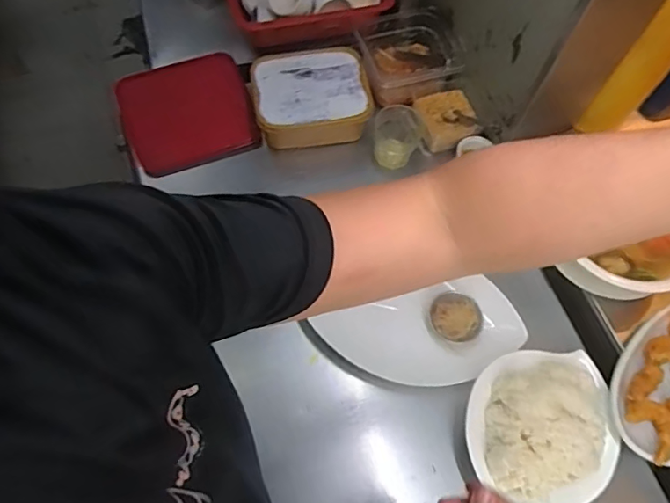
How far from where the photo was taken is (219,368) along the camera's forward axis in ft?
1.05

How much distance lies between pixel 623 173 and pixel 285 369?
0.53 m

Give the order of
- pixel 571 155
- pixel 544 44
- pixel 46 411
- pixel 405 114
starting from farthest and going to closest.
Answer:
pixel 405 114 > pixel 544 44 > pixel 571 155 > pixel 46 411

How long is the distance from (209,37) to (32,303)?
1180mm

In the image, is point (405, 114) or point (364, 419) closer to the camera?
point (364, 419)

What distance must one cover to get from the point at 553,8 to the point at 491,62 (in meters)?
0.15

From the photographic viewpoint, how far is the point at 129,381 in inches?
8.71

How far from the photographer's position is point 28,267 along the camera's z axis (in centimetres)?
20.4

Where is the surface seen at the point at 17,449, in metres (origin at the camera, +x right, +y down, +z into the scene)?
(-0.117, 0.073, 0.188)

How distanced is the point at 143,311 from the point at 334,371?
52.8 cm

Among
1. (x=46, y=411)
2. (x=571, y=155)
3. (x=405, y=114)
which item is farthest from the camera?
(x=405, y=114)

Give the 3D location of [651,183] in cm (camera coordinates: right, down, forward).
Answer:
(17.5, -3.8, 28.4)

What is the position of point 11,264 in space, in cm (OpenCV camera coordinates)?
(-12.7, 0.5, 20.2)

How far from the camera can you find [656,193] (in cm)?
28.4

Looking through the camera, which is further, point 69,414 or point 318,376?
point 318,376

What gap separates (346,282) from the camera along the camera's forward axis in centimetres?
28.5

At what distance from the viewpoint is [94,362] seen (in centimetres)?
20.9

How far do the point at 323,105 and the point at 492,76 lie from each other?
26.7cm

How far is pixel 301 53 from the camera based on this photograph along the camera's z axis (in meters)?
0.89

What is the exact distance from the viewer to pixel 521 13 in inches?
28.11

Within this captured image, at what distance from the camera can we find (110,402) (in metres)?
0.21

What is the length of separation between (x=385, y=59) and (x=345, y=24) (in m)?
0.11

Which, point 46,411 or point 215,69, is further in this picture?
point 215,69
